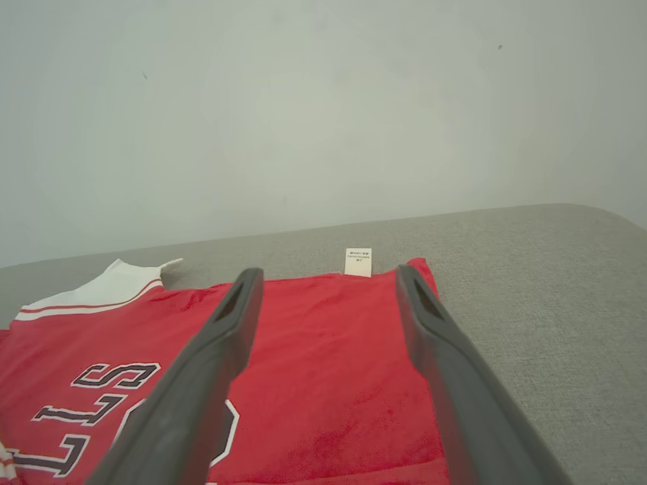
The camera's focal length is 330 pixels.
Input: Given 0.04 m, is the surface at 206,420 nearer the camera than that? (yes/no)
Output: no
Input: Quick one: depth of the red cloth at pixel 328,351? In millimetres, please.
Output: 244 mm
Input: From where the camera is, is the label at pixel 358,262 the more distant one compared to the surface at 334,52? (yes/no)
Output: no
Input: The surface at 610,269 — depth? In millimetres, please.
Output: 284 mm
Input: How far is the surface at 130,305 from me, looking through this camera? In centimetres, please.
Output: 33.6 cm
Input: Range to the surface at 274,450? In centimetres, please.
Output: 18.6 cm
